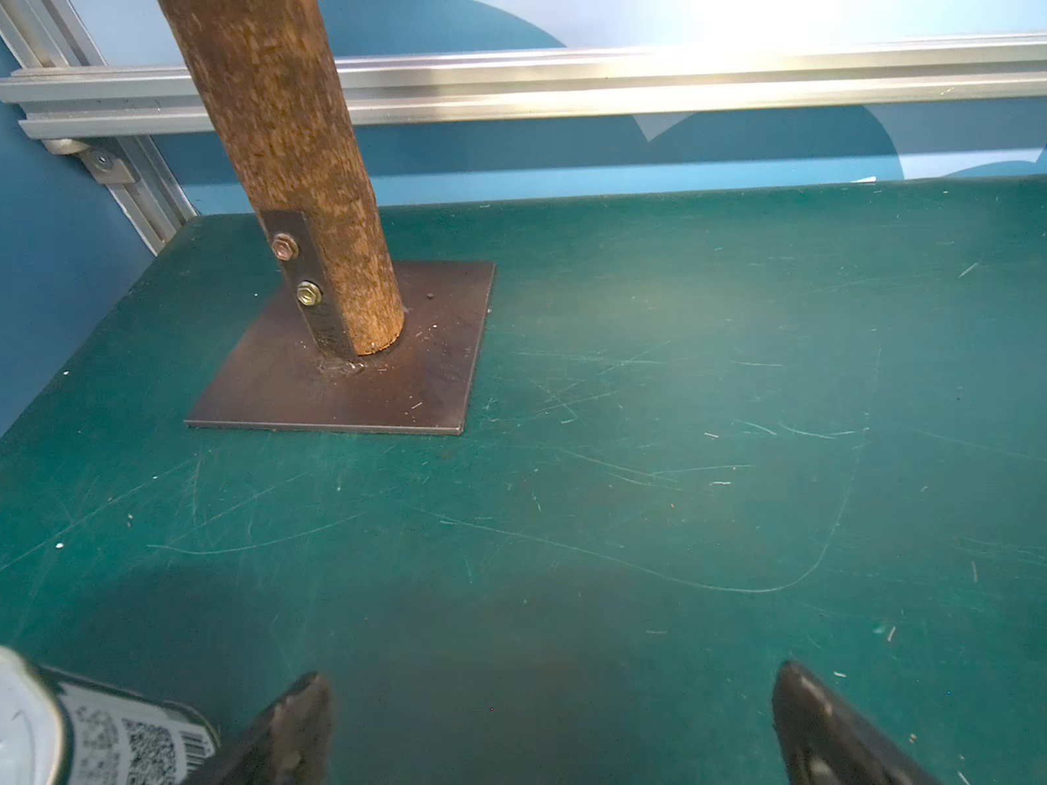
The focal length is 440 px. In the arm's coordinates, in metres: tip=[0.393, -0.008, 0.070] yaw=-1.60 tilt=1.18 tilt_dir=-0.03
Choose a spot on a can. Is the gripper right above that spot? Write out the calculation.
Can: at (114, 737)
Where the gripper would land: (550, 729)
Error right in the picture: about -0.107 m
Error up in the picture: about -0.007 m
Picture right, in the arm's axes = (cos(yaw), sin(yaw)) = (cos(-1.60), sin(-1.60)) = (-0.029, -1.000)
Picture up, in the arm's axes = (-sin(yaw), cos(yaw)) = (1.000, -0.029)
Move = error right * picture right + error up * picture up = -0.107 * (-0.029, -1.000) + (-0.007) * (1.000, -0.029) = (-0.004, 0.107) m
New position = tip + move = (0.393, -0.008) + (-0.004, 0.107) = (0.389, 0.099) m
Length of the move = sqrt((-0.004)^2 + 0.107^2) = 0.107 m
Lined up (within 0.02 m)? 0.107 >= 0.02, so no
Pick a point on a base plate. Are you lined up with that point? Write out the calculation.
Base plate: at (279, 388)
Where the gripper would land: (550, 729)
Error right in the picture: about -0.142 m
Error up in the picture: about 0.144 m
Picture right, in the arm's axes = (cos(yaw), sin(yaw)) = (cos(-1.60), sin(-1.60)) = (-0.029, -1.000)
Picture up, in the arm's axes = (-sin(yaw), cos(yaw)) = (1.000, -0.029)
Move = error right * picture right + error up * picture up = -0.142 * (-0.029, -1.000) + 0.144 * (1.000, -0.029) = (0.148, 0.138) m
New position = tip + move = (0.393, -0.008) + (0.148, 0.138) = (0.541, 0.130) m
Length of the move = sqrt(0.148^2 + 0.138^2) = 0.202 m
Lined up (within 0.02 m)? 0.202 >= 0.02, so no
